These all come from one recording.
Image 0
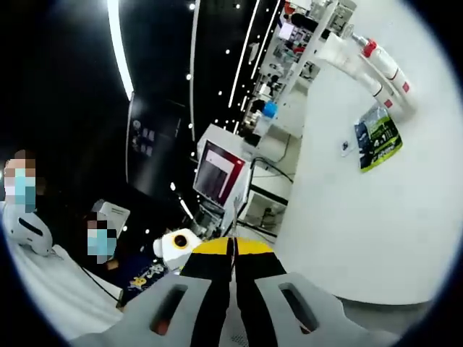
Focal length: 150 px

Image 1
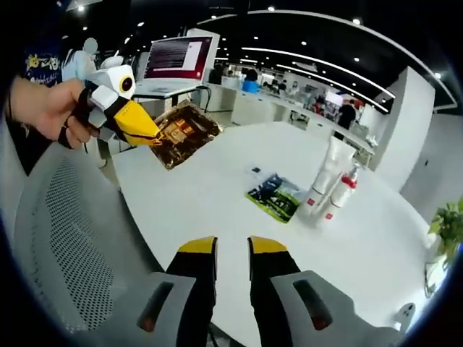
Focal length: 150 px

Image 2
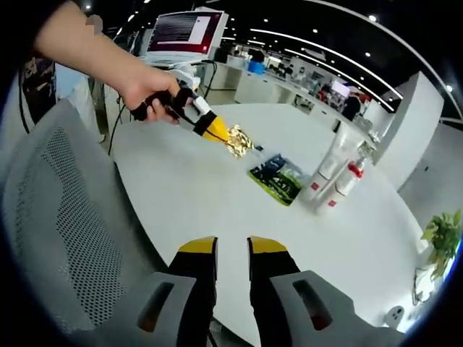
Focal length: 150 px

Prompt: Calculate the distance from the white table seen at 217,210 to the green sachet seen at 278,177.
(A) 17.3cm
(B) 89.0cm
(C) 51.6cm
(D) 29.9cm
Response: (A) 17.3cm

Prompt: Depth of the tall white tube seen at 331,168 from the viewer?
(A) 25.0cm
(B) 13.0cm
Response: (A) 25.0cm

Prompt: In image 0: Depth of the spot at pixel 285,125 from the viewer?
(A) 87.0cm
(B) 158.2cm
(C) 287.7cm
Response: (C) 287.7cm

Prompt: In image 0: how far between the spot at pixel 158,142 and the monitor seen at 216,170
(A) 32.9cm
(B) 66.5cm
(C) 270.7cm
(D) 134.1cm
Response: (A) 32.9cm

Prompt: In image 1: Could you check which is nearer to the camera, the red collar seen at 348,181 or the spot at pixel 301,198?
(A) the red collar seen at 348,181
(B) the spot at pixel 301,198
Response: (A) the red collar seen at 348,181

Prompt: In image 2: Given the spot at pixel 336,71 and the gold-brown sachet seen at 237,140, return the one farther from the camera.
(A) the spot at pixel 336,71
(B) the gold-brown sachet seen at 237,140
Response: (A) the spot at pixel 336,71

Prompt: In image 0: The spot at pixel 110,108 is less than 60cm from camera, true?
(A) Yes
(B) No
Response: (B) No

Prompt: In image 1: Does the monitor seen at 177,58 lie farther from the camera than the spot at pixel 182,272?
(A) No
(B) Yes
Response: (B) Yes

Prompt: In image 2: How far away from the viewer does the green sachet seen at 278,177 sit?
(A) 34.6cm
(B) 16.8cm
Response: (A) 34.6cm

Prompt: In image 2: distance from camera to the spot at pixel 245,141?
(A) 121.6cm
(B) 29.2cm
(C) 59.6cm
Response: (B) 29.2cm

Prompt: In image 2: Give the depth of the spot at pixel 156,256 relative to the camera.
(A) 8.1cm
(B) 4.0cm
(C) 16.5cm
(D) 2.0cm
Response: (C) 16.5cm

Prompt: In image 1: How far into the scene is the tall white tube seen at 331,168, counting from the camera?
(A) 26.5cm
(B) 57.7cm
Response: (A) 26.5cm

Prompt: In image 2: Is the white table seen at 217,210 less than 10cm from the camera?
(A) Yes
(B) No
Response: (B) No

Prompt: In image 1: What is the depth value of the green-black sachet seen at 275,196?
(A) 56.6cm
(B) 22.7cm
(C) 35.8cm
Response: (C) 35.8cm

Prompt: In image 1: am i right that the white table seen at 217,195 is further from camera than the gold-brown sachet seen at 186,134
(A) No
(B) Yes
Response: (B) Yes

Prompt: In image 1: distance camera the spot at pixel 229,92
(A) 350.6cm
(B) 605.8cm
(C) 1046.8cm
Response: (A) 350.6cm

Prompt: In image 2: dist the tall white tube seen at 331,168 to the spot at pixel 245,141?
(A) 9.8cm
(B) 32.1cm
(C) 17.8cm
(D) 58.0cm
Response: (C) 17.8cm

